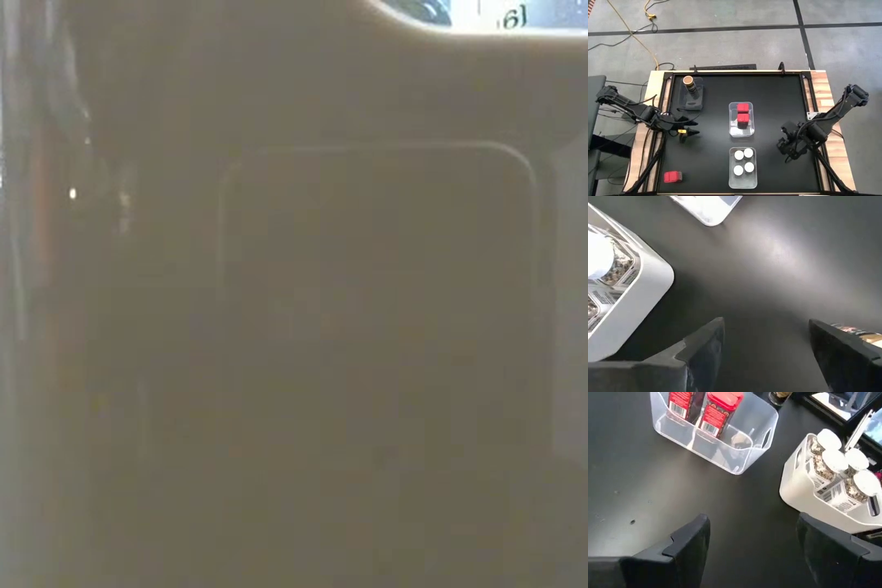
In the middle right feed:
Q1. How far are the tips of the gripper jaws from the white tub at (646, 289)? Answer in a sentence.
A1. The separation between the fingertips and the white tub at (646, 289) measures 17.2 centimeters.

